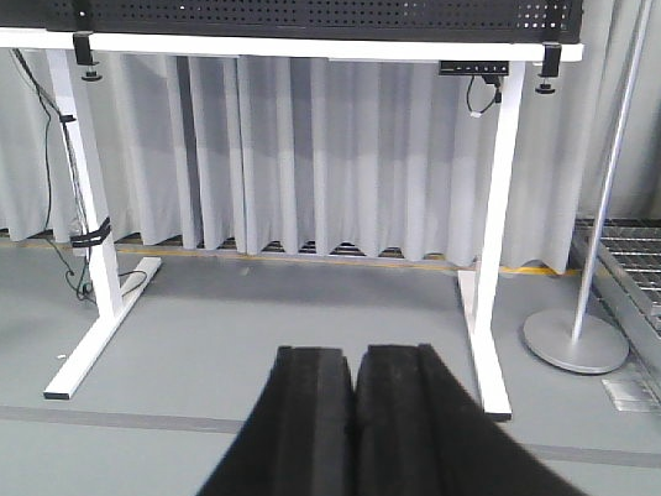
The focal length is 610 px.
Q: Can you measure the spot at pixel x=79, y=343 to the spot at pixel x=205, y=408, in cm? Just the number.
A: 47.0
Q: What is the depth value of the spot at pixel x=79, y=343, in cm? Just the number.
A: 170.3
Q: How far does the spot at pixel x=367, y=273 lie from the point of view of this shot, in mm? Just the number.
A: 2050
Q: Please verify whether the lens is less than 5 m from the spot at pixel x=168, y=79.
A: yes
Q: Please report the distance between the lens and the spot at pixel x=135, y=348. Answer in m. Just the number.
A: 1.685
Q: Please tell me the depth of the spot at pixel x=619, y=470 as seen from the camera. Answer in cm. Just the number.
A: 128.5
